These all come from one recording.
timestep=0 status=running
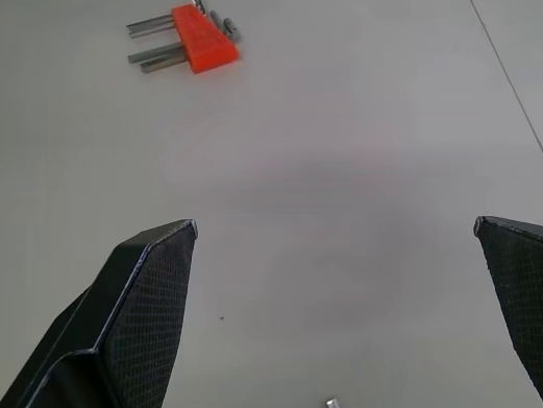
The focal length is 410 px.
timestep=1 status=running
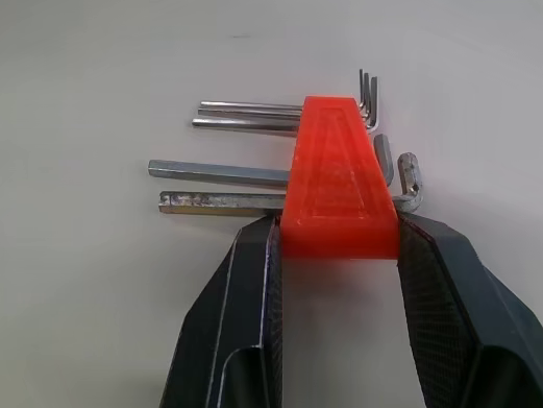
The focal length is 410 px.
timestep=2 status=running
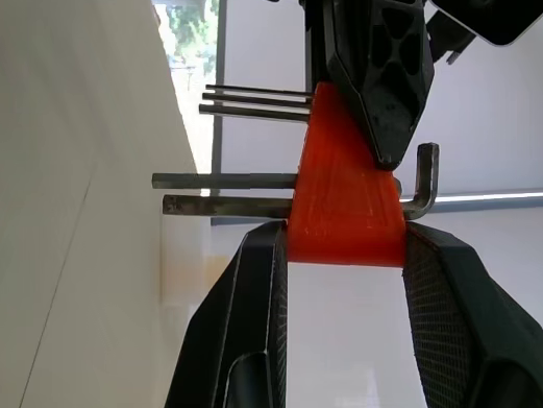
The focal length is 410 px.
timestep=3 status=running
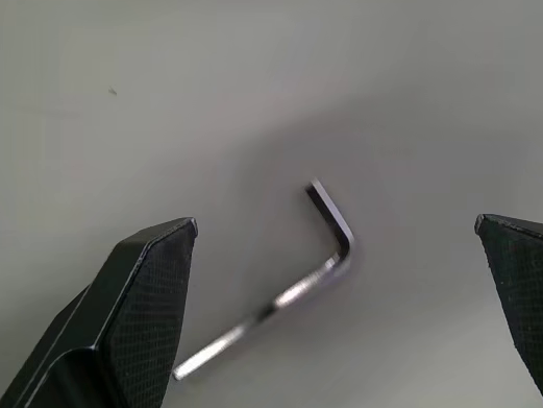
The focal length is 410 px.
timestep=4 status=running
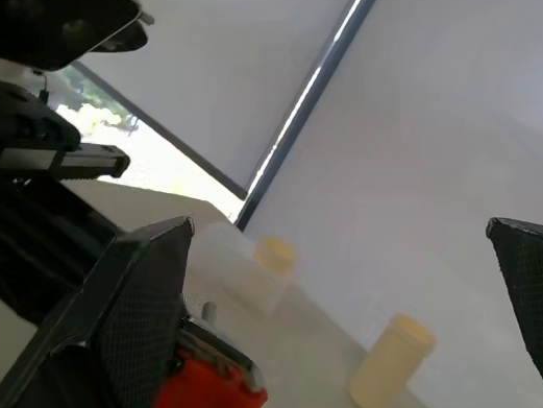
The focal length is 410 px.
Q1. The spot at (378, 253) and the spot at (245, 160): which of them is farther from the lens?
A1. The spot at (245, 160) is more distant.

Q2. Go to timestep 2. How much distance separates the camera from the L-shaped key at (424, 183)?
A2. 4.2 inches, roughly.

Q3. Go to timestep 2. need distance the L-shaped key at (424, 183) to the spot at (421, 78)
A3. approx 1.0 inches

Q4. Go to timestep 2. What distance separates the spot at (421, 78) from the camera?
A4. I'd say 4.0 inches.

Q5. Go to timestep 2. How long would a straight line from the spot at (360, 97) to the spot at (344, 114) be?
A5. Roughly 0.3 inches in a straight line.

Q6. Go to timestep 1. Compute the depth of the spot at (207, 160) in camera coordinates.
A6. That's 4.7 inches.

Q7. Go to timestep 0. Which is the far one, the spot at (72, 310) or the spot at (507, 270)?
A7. The spot at (507, 270), it's more distant.

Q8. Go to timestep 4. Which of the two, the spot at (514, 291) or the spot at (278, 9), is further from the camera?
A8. Looks like the spot at (278, 9).

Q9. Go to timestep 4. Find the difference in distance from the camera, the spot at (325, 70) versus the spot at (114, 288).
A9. Roughly 33.6 inches farther from the camera.

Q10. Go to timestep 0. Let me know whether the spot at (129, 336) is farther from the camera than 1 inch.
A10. yes

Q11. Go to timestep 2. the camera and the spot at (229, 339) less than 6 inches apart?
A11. yes

